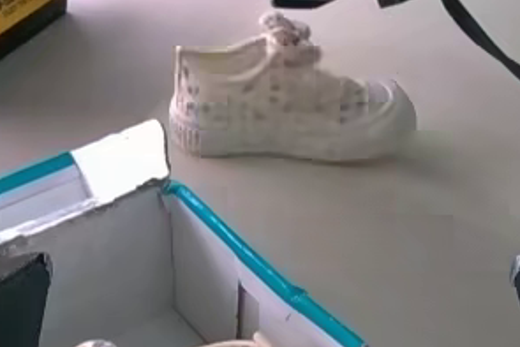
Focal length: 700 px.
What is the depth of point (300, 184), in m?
0.45
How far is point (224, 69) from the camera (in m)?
0.45
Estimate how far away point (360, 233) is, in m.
0.42
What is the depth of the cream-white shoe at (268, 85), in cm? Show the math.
True size ~ 15.3 cm
Endpoints: (174, 81), (403, 91)
Size in the image = sqrt((403 - 174)**2 + (91 - 81)**2) = 229 px
Distance = focal length * true size / size in the image = 700 * 15.3 / 229 = 46.8 cm
